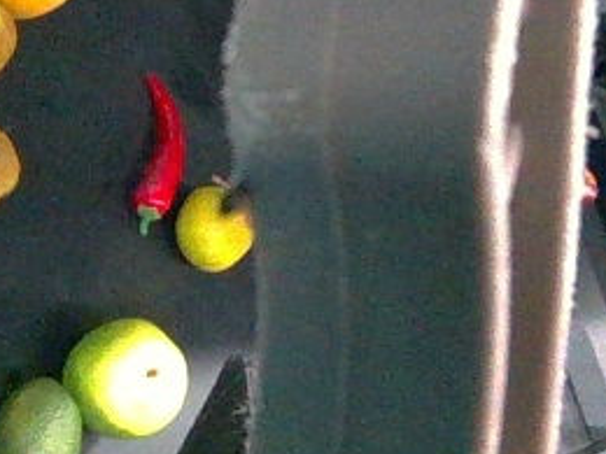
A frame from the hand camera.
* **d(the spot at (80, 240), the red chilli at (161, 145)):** 12.8 centimeters
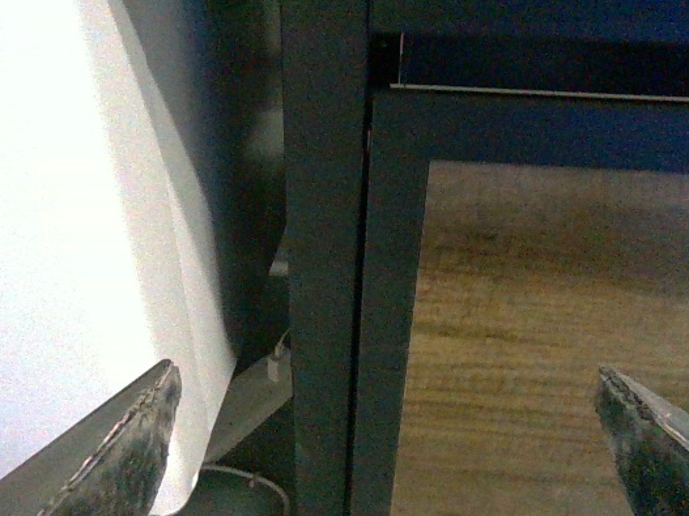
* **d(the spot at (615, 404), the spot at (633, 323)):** 21.8 centimeters
